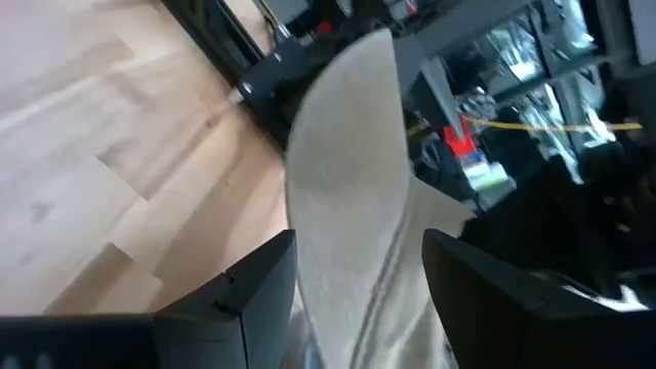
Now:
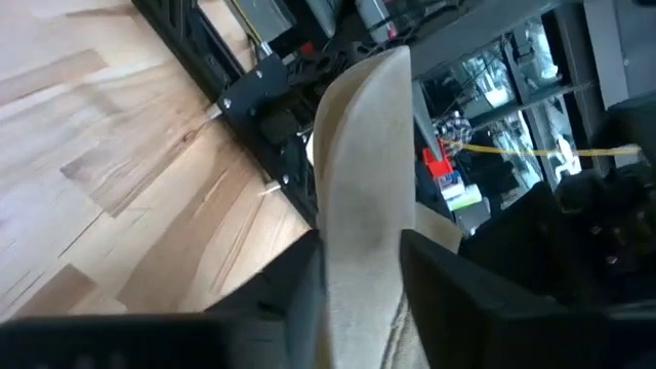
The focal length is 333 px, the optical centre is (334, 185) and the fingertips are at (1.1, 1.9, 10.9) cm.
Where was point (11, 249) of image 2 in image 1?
[59, 230]
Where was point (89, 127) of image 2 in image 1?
[120, 115]
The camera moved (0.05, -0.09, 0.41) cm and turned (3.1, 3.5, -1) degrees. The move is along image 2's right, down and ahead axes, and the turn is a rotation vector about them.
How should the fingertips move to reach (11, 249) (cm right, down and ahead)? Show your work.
Same point in image 1: (59, 230)
Lens distortion: small
Corrected for the turn = (59, 230) rotated by (-3.1, -3.5, 1) degrees = (19, 246)
Parallax in x = 19 − 11 = 8 px, too small to triangulate
Depth by eye ≈ 17.3 cm
Right of the camera ≈ -17.0 cm
Down from the camera ≈ 3.4 cm
Offset = (right, down, depth) − fingertips = (-17.0, 3.4, 17.3) − (1.1, 1.9, 10.9) = (-18.1, 1.5, 6.4) cm
Would the fingertips close on that exact spot? no
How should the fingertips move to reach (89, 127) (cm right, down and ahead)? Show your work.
Same point in image 1: (120, 115)
Lens distortion: small
Corrected for the turn = (120, 115) rotated by (-3.1, -3.5, 1) degrees = (94, 127)
Parallax in x = 94 − 89 = 5 px, too small to triangulate
Depth by eye ≈ 23.6 cm
Right of the camera ≈ -17.6 cm
Down from the camera ≈ -4.1 cm
Offset = (right, down, depth) − fingertips = (-17.6, -4.1, 23.6) − (1.1, 1.9, 10.9) = (-18.7, -6.0, 12.7) cm
Would the fingertips close on that exact spot? no
